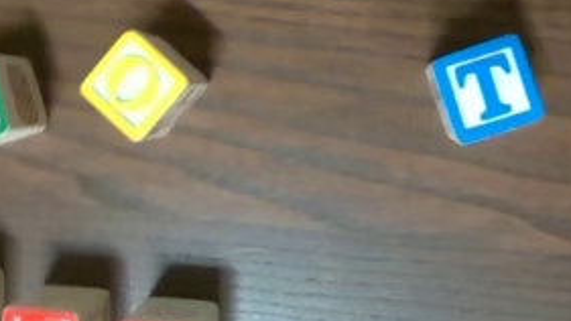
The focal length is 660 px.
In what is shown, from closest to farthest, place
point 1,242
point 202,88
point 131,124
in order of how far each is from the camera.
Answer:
point 131,124 → point 202,88 → point 1,242

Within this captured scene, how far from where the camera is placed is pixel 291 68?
0.26 meters

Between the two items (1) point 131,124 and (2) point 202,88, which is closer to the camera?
(1) point 131,124

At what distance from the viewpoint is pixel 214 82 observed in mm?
260

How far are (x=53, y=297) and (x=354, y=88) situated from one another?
142 mm

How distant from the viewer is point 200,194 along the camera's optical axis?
265mm

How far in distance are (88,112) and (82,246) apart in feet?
0.18

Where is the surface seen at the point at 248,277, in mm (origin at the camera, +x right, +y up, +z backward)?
(-14, -46, -266)

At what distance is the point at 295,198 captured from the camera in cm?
26.0

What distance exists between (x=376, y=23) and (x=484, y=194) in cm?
7.7

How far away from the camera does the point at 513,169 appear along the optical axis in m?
0.25

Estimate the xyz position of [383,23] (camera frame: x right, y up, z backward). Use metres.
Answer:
(0.037, 0.053, -0.249)

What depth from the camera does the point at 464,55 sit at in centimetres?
21.7

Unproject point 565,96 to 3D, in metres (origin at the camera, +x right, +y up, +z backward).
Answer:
(0.105, 0.024, -0.242)

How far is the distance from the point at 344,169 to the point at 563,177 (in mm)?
82

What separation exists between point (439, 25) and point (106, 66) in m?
0.12

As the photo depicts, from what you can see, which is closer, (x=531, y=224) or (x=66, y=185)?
(x=531, y=224)

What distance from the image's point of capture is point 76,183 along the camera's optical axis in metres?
0.27

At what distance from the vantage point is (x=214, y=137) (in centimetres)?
26.2

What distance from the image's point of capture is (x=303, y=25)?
0.25 metres

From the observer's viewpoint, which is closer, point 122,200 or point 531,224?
point 531,224

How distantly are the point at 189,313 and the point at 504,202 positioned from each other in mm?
127

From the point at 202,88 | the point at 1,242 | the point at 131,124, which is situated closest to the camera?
the point at 131,124
